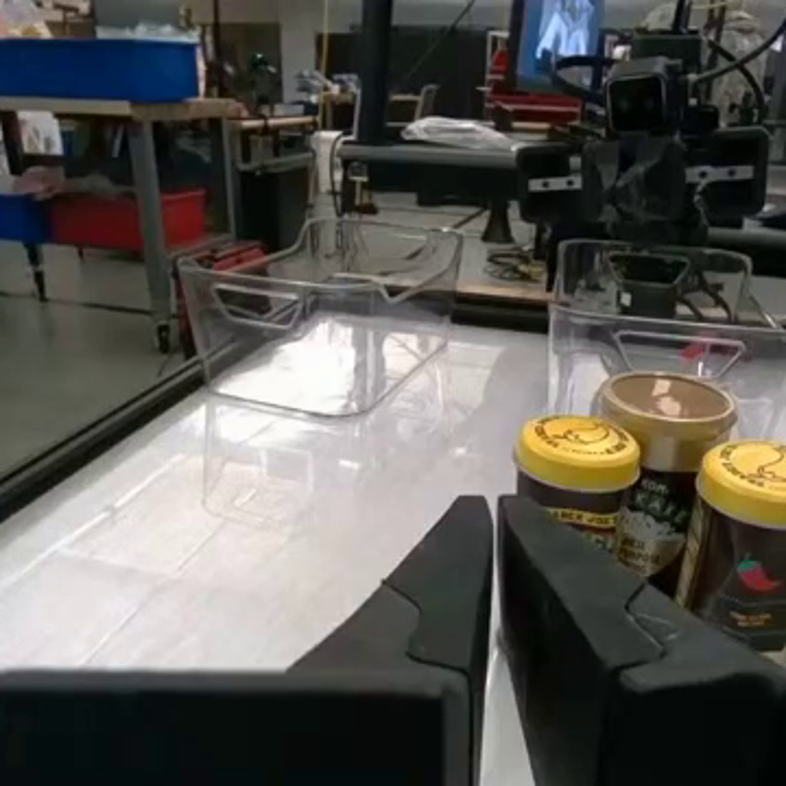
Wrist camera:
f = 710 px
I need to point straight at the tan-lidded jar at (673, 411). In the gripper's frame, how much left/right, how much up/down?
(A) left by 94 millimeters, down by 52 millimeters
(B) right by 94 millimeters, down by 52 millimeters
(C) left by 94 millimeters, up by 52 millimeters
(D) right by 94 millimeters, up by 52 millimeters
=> (B)
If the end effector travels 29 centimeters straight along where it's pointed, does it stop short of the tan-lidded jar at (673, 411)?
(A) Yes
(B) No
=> (B)
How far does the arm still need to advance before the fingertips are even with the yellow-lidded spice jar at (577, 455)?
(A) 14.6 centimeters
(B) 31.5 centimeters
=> (A)
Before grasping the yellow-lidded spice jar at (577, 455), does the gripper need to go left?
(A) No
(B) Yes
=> (A)
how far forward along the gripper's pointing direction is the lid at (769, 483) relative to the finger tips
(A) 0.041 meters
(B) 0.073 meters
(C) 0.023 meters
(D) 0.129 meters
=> (D)
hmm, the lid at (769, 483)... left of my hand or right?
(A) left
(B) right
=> (B)
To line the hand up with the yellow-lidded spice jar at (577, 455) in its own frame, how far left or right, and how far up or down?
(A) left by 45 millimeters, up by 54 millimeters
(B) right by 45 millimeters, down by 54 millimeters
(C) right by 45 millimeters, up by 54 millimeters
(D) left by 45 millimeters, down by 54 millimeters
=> (B)
